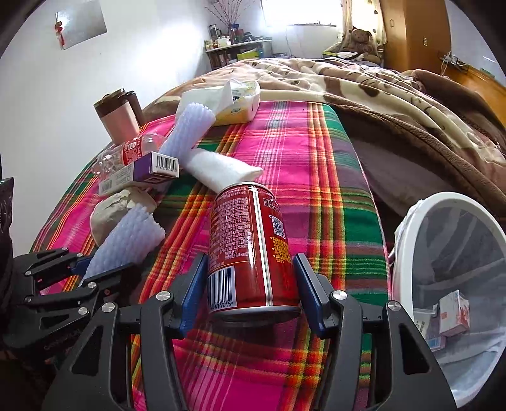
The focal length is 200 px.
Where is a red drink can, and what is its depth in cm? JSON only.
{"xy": [249, 249], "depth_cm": 10.0}
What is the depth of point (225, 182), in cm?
17.9
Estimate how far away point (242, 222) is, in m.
0.112
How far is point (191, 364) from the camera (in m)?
0.096
